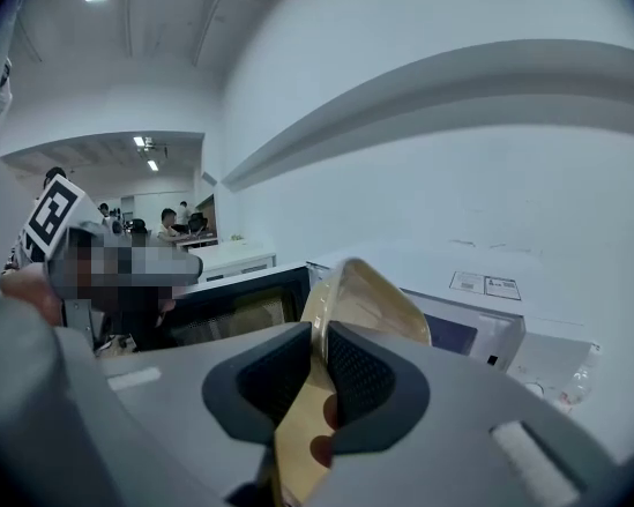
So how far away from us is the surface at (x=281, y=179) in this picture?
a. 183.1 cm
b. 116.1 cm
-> b
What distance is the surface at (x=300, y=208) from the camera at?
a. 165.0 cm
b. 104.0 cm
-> b
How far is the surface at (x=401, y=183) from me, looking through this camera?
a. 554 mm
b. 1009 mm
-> a
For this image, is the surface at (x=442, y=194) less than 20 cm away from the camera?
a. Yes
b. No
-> b
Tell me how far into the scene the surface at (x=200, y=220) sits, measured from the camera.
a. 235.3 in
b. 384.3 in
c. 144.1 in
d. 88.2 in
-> c
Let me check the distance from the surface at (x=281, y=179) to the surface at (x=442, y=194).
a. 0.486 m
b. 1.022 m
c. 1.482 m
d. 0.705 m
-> b
